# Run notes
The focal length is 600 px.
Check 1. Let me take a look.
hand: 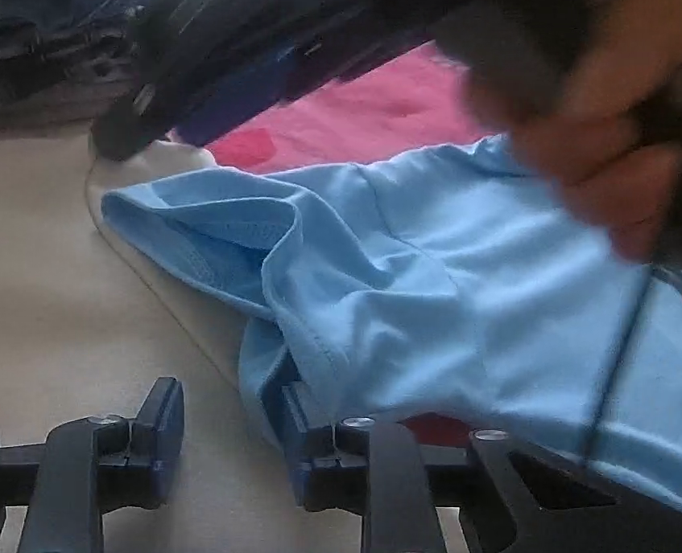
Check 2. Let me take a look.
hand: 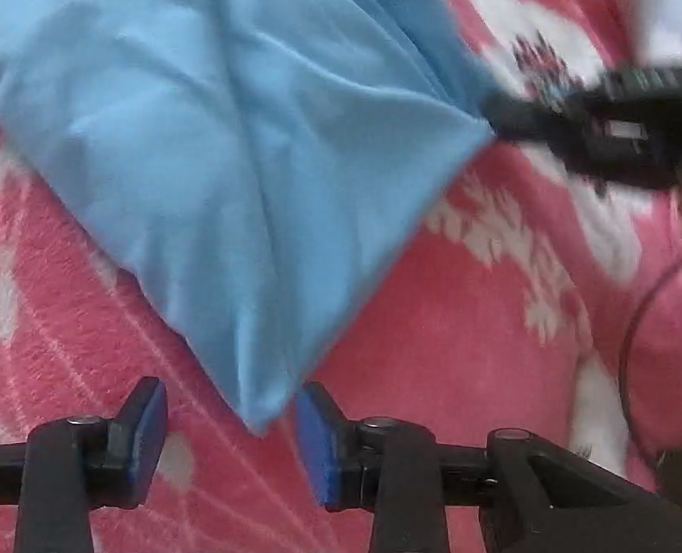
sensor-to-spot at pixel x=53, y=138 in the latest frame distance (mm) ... 160
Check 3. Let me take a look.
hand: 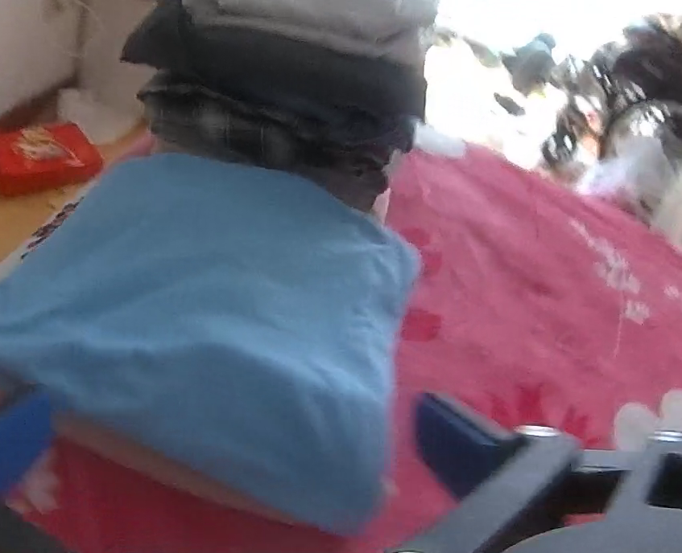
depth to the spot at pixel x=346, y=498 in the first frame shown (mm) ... 100
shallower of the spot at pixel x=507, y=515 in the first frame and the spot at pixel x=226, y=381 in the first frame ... spot at pixel x=507, y=515 in the first frame
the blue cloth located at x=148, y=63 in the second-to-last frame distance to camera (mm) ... 178
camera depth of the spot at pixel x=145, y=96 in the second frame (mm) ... 175
